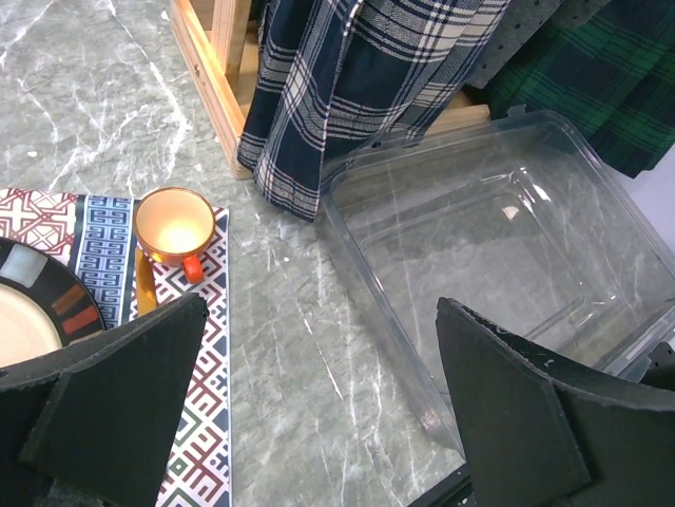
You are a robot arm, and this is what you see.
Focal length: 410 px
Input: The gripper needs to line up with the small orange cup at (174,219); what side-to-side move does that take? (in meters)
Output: Left 0.133 meters.
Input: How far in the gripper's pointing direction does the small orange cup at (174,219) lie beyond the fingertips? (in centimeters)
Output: 16.2 centimeters.
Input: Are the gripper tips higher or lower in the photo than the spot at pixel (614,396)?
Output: Higher.
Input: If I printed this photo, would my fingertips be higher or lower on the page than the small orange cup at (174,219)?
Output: Lower.
